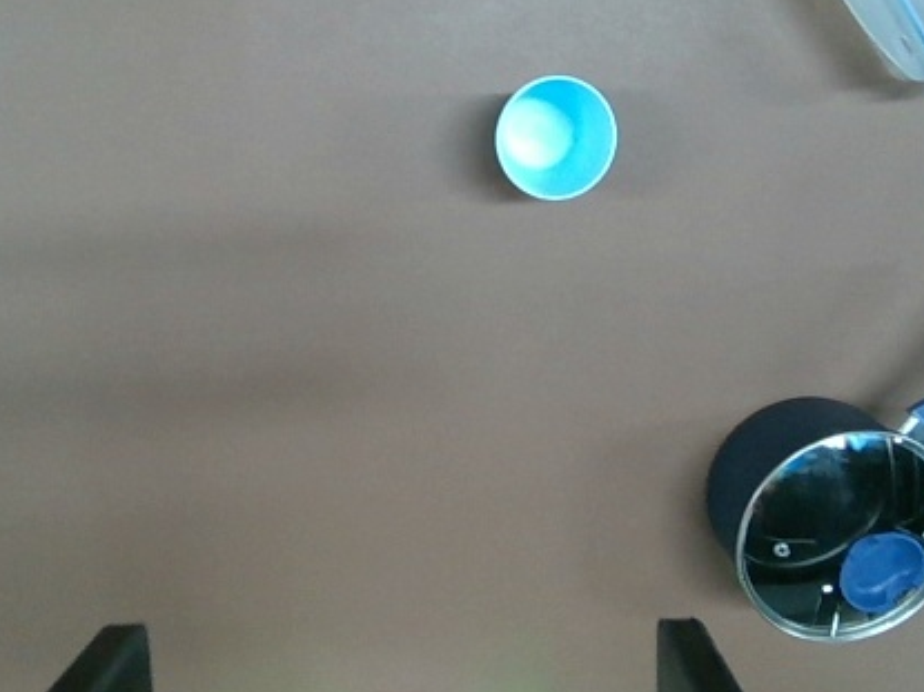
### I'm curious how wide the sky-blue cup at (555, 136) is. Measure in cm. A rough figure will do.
8 cm

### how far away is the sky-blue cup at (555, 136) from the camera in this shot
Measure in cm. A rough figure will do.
61 cm

